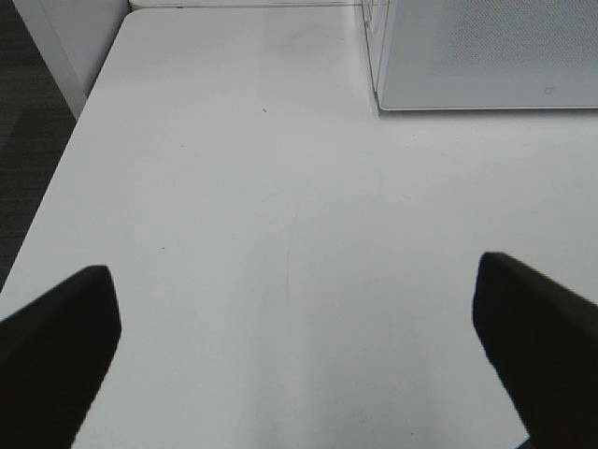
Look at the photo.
Q1. Out of the surface at (205, 90) and the surface at (44, 111), which one is the farther away?
A1. the surface at (44, 111)

Q2. Out of the surface at (271, 18) and the surface at (183, 405), which one is the farther away?
A2. the surface at (271, 18)

Q3. Out of the surface at (579, 169) and the surface at (559, 269), which one is the farther away?
A3. the surface at (579, 169)

Q4. Camera-to-surface at (96, 133) range?
A4. 52.4 centimeters

